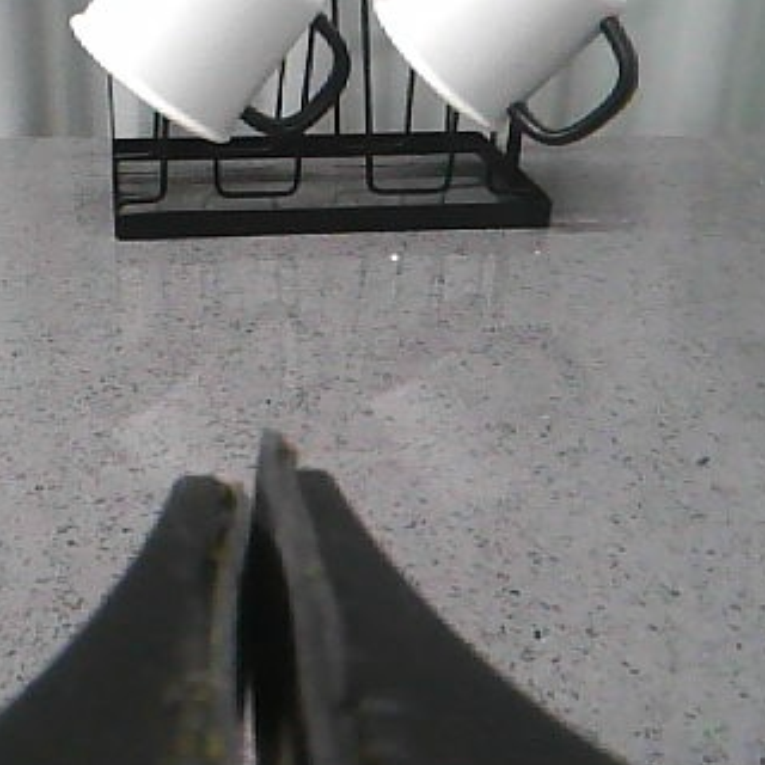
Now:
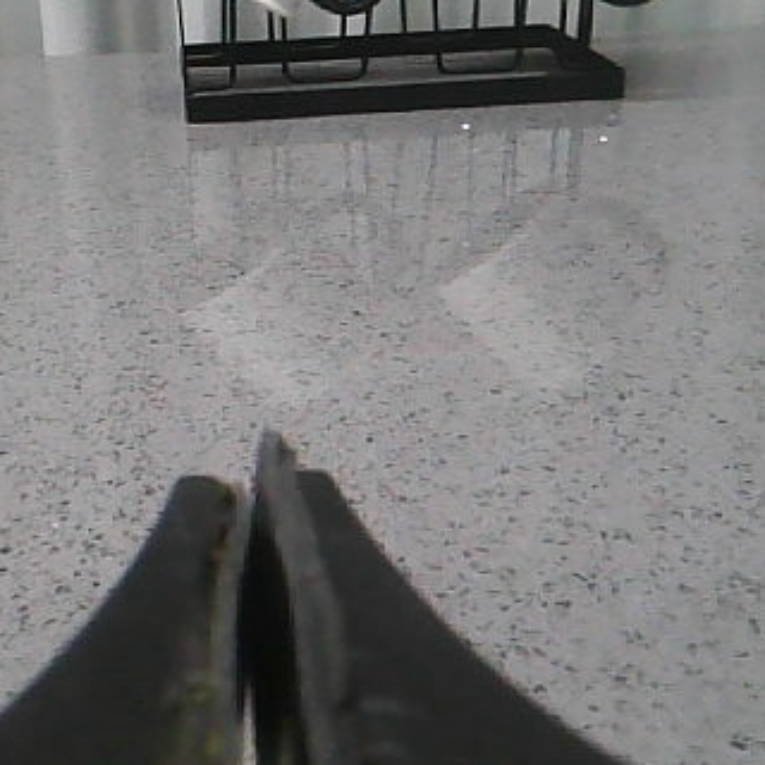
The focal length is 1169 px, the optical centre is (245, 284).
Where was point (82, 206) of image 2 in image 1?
[3, 349]
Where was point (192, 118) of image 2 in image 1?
[121, 233]
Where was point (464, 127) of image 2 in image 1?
[393, 259]
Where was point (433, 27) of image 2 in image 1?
[366, 129]
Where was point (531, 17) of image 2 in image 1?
[463, 119]
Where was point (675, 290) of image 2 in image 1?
[592, 492]
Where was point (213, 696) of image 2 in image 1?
on the gripper
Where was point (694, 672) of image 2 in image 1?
out of view
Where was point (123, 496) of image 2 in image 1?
hidden
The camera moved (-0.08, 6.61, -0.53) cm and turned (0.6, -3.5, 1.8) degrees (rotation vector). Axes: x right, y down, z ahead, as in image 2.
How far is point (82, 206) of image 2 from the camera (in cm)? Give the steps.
Same point in image 1: (3, 349)
Lens distortion: small
Corrected for the turn = (3, 349) rotated by (-0.6, 3.5, -1.8) degrees = (79, 367)
Parallax in y = 367 − 206 = 161 px
Pixels from centre = 367 − 284 = 83 px
Depth = (focal length × move down − pixels from centre × move ahead) ÷ parallax = (1169 × 6.61 − 83 × (-0.53)) ÷ 161 = (7727.09 − (-43.99)) ÷ 161 = 7771.08 ÷ 161 = 48.3 cm
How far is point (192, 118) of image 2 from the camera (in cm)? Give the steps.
Same point in image 1: (121, 233)
Lens distortion: small
Corrected for the turn = (121, 233) rotated by (-0.6, 3.5, -1.8) degrees = (192, 248)
Parallax in y = 248 − 118 = 130 px
Pixels from centre = 248 − 284 = -36 px
Depth = (focal length × move down − pixels from centre × move ahead) ÷ parallax = (1169 × 6.61 − (-36) × (-0.53)) ÷ 130 = (7727.09 − 19.08) ÷ 130 = 7708.01 ÷ 130 = 59.3 cm
